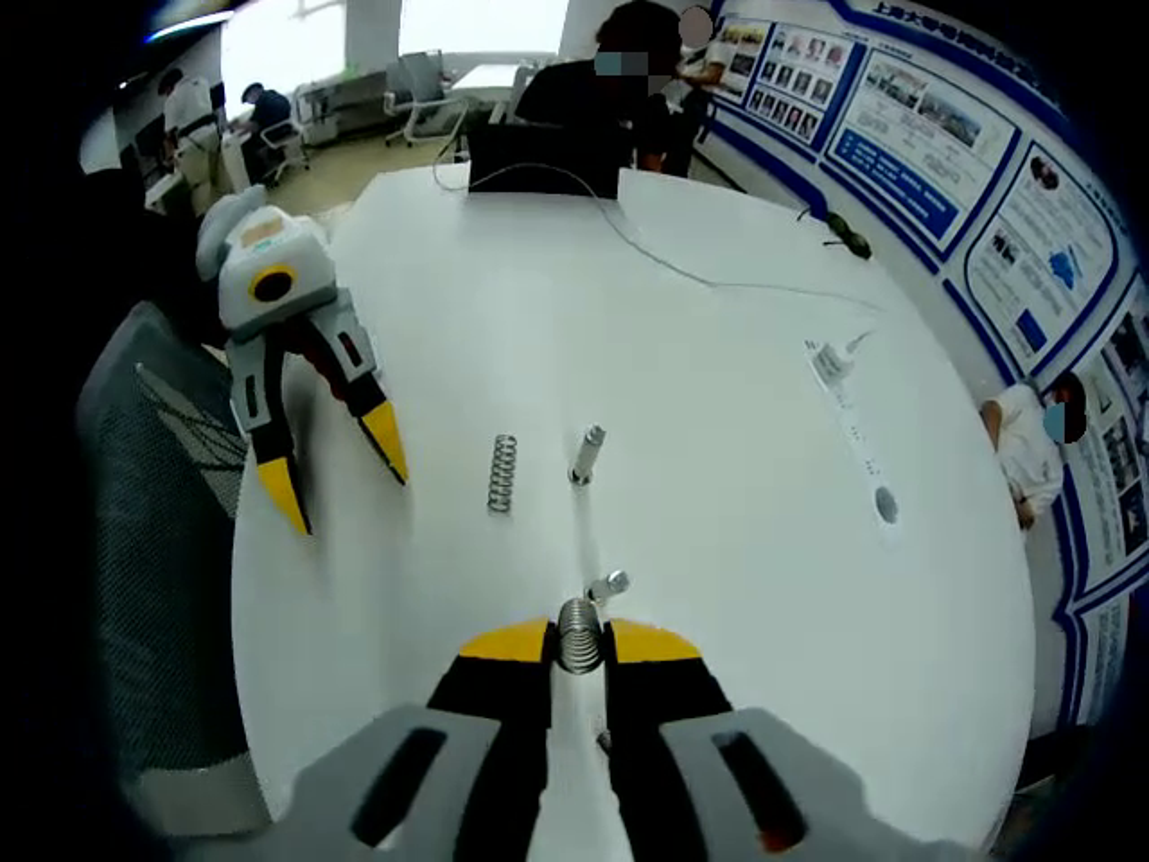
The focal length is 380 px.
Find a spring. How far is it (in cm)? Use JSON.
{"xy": [499, 489], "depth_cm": 24.5}
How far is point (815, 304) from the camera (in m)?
0.455
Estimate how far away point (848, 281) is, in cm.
54.0
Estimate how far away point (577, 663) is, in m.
0.111
